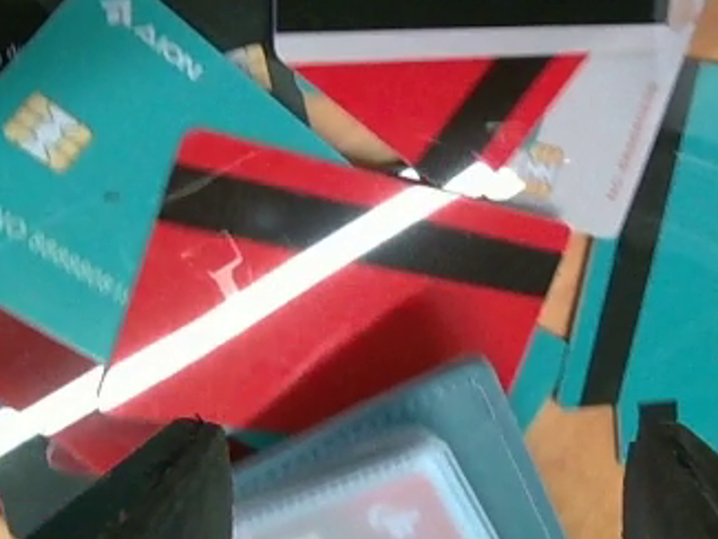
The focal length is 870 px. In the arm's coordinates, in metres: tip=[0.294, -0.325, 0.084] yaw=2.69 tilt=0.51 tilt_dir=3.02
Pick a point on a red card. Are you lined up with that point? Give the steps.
Red card: pixel (248, 334)
Going straight down, the gripper lands at: (248, 253)
Offset right in the image ≈ -0.001 m
Offset up in the image ≈ -0.016 m
Image right, in the arm's axes = (cos(yaw), sin(yaw)) = (cos(2.69), sin(2.69)) = (-0.900, 0.436)
Image up, in the arm's axes = (-sin(yaw), cos(yaw)) = (-0.436, -0.900)
Move = offset right × image right + offset up × image up = -0.001 × (-0.900, 0.436) + (-0.016) × (-0.436, -0.900) = (0.008, 0.014) m
Target = tip + move = (0.294, -0.325) + (0.008, 0.014) = (0.302, -0.311) m
Length of the move = √(0.008² + 0.014²) = 0.016 m
Lined up (within 0.02 m)? 0.016 < 0.02, so yes
